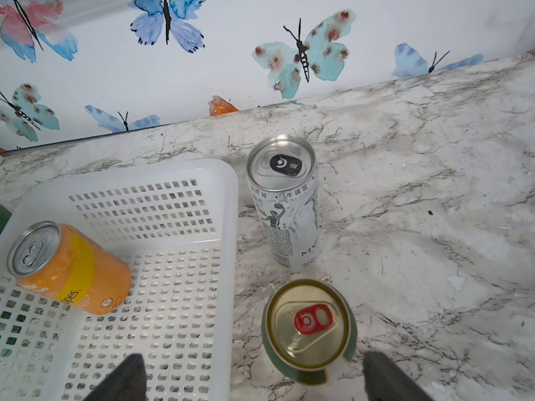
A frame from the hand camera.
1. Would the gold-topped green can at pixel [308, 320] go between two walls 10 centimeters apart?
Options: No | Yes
Yes
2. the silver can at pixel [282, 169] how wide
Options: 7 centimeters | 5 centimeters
5 centimeters
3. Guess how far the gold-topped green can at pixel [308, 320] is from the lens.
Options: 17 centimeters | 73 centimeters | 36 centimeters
17 centimeters
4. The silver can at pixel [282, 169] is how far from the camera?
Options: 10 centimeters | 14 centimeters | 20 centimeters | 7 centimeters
20 centimeters
